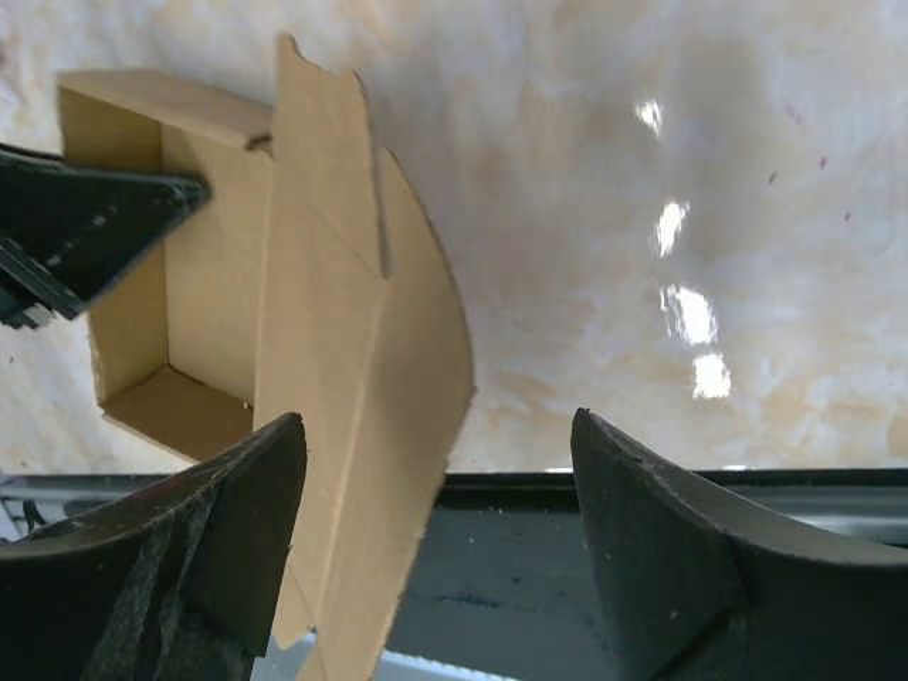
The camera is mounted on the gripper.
(1) depth of the box @ (x=185, y=332)
A: 0.590 m B: 0.334 m
Solution: B
(2) Which way should the end effector shift to line up with the box @ (x=185, y=332), left or right?
A: left B: right
Solution: A
